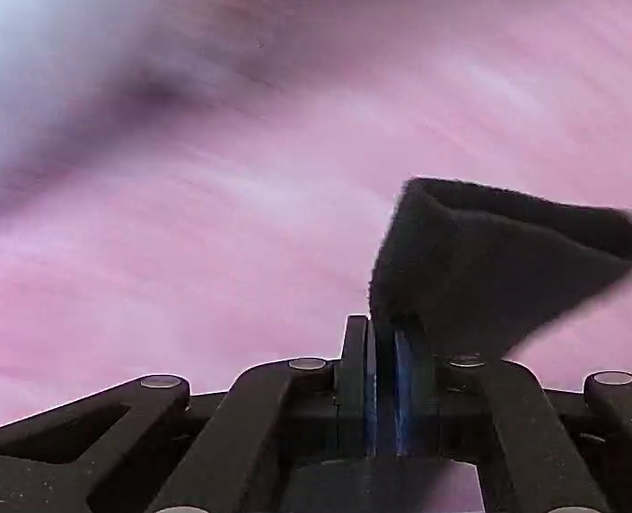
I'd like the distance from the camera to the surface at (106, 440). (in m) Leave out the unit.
0.076
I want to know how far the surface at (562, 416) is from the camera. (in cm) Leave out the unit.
8.6
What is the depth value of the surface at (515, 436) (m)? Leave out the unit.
0.076
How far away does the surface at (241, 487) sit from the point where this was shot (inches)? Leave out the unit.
2.7
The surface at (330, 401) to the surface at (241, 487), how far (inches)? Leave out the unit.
1.3
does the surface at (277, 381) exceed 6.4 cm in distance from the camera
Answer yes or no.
yes
